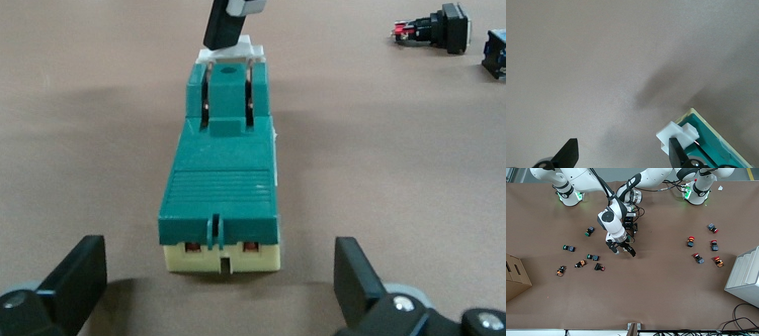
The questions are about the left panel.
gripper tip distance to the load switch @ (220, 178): 4cm.
